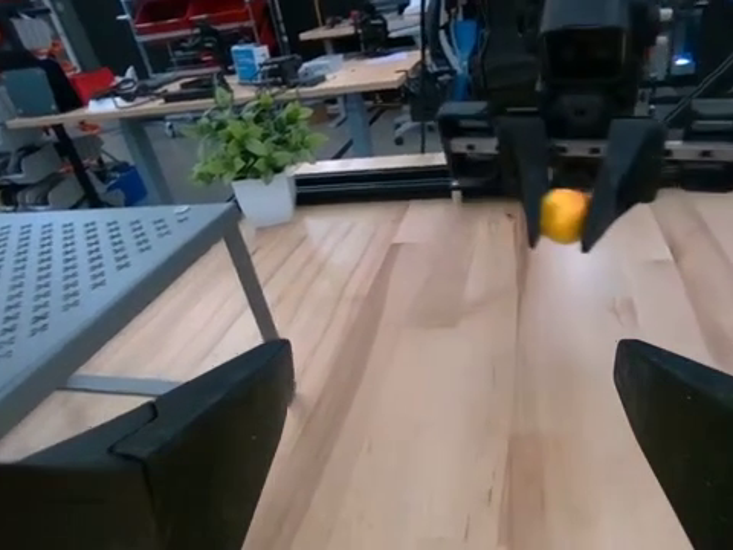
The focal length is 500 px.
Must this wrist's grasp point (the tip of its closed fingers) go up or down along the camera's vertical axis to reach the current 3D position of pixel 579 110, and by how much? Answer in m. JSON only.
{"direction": "up", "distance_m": 0.120}

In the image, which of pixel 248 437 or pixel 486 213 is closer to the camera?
pixel 248 437

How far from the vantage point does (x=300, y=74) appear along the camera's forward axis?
7.035ft

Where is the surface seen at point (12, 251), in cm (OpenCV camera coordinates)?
(-19.3, -1.3, 28.9)

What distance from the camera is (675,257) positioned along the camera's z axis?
0.431 meters

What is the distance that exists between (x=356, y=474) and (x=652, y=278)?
302 mm

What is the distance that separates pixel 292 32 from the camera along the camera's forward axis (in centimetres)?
447.2

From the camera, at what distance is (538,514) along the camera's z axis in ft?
0.835

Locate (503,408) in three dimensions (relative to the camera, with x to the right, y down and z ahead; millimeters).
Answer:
(91, 89, 322)

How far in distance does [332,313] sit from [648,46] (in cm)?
31.6

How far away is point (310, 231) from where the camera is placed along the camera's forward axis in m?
0.625

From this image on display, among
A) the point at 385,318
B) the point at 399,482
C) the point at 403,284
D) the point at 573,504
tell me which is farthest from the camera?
the point at 403,284

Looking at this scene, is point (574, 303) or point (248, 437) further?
point (574, 303)

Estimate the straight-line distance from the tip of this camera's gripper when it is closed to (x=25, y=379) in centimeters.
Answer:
15.6

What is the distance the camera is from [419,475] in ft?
0.955

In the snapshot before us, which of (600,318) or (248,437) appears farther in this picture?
(600,318)

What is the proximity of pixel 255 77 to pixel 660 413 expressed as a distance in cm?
234.5

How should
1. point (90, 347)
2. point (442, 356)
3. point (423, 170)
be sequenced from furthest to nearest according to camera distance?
1. point (423, 170)
2. point (442, 356)
3. point (90, 347)

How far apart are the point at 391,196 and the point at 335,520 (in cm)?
45.8

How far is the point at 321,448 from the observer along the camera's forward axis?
0.324 metres

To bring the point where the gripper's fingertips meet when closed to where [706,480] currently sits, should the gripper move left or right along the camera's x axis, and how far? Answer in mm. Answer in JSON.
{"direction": "right", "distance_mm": 34}

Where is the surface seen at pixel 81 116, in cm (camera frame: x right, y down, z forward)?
(-121.8, -68.0, 224.3)

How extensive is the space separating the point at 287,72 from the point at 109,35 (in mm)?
3494

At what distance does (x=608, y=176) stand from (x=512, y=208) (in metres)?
0.325

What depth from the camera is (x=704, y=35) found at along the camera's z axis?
10.440ft

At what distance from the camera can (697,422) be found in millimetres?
76

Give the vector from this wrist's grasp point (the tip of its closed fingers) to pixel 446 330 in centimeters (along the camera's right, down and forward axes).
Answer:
(4.6, 2.6, 29.7)
